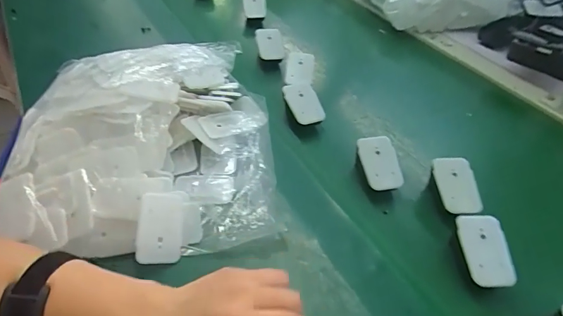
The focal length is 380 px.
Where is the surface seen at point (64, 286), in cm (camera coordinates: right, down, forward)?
(-16.6, 9.9, 29.2)

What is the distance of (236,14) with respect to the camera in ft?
2.559

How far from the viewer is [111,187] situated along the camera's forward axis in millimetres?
391

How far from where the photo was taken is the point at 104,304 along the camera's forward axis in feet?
0.933

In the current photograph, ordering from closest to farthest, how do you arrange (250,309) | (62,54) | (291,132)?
(250,309), (291,132), (62,54)

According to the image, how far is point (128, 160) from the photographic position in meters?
0.407

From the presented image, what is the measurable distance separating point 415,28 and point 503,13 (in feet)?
0.534

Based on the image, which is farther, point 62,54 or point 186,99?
point 62,54

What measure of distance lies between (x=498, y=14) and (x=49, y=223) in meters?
0.763

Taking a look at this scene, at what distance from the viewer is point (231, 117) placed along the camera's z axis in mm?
500

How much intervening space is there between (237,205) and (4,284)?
0.714 ft

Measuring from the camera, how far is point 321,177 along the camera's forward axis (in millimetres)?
485

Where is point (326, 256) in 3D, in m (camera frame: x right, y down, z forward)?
(0.045, 0.100, 0.387)

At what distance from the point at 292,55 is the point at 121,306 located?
0.436 metres

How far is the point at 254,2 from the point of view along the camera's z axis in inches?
28.51

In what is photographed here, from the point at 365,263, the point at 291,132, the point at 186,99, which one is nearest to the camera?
the point at 365,263

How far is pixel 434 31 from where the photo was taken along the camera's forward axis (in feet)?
2.305

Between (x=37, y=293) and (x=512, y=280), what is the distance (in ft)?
1.328

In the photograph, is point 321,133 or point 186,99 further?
point 321,133

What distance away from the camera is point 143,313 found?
27.7cm

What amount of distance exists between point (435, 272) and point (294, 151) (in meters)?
0.224

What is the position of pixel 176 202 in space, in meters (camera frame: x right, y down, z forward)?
(-0.109, 0.046, 0.395)

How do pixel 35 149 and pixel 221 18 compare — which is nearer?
pixel 35 149
